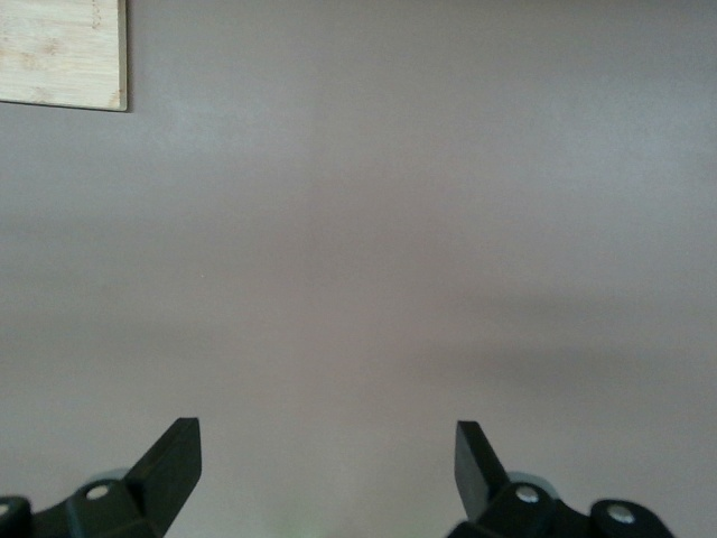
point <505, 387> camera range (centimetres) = 59.1
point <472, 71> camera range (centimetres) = 51.5
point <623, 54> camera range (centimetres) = 50.4
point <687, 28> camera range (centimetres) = 49.6
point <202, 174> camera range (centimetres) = 55.1
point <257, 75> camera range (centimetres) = 52.6
